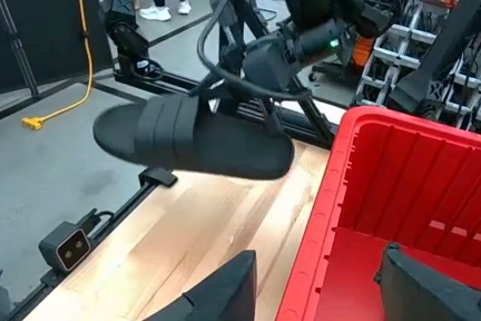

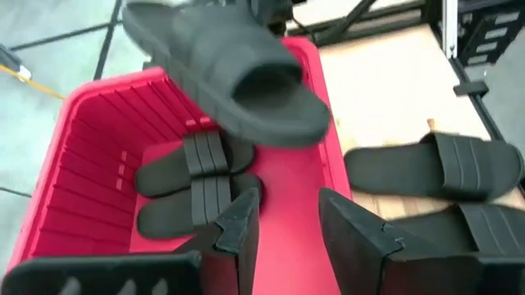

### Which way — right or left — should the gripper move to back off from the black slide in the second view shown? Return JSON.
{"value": "left"}

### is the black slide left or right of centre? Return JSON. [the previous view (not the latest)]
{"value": "left"}

